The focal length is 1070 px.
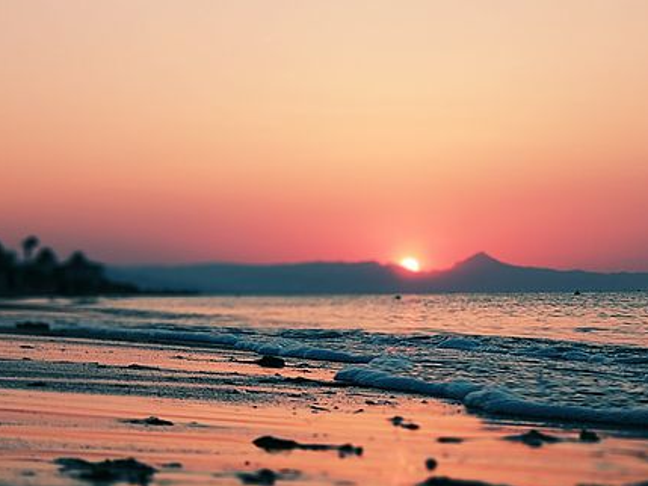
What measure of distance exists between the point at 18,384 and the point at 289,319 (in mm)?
49056

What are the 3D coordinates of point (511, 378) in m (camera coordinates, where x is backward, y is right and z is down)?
(-23.05, 4.03, 2.91)

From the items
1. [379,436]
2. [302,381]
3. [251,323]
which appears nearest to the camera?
[379,436]

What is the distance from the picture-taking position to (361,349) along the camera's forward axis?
3547 cm

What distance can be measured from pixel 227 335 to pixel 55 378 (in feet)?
74.6

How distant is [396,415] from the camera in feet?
56.7

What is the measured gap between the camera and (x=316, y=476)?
36.7 ft

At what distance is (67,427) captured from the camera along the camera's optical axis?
48.3 feet

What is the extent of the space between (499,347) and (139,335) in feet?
54.3

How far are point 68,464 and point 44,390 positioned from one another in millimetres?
8812

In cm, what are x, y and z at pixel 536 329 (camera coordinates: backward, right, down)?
(-4257, 848, 346)

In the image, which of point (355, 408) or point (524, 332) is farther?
point (524, 332)

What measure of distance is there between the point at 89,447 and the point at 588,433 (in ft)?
22.0

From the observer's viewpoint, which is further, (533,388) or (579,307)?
(579,307)

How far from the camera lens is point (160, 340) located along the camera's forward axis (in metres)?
42.0

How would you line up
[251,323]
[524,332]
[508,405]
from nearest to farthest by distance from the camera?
1. [508,405]
2. [524,332]
3. [251,323]

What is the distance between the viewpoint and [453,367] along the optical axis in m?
26.4

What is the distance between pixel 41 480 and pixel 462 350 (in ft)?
75.8

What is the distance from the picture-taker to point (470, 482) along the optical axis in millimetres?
10369

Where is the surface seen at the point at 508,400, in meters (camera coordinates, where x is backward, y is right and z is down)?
(-18.59, 3.20, 2.74)

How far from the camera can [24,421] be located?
1514 cm

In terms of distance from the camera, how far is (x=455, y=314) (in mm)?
67122

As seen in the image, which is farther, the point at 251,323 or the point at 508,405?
the point at 251,323
